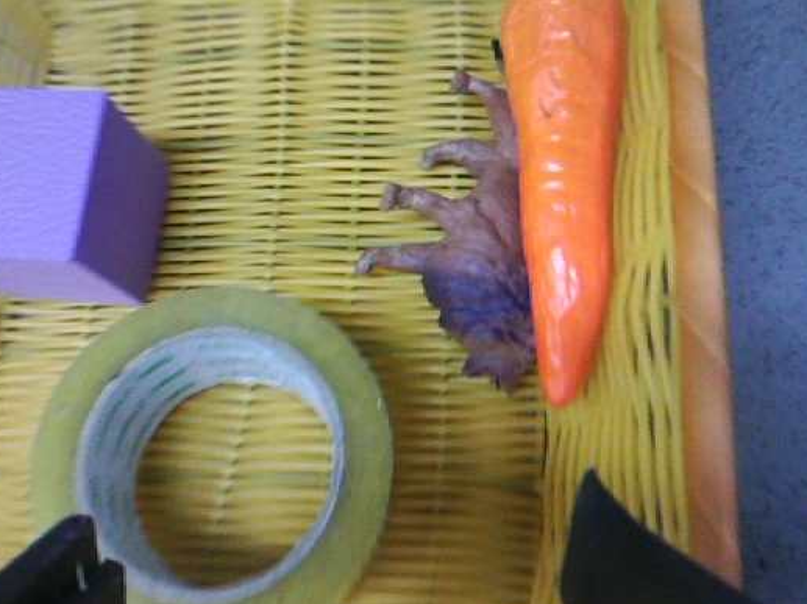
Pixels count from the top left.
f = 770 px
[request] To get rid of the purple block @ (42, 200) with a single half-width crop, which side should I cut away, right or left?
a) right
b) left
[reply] b
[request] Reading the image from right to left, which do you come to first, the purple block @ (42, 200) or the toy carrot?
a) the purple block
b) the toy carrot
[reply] b
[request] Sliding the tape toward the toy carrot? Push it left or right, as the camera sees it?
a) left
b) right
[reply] b
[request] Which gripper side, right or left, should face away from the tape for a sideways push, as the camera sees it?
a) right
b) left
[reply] a
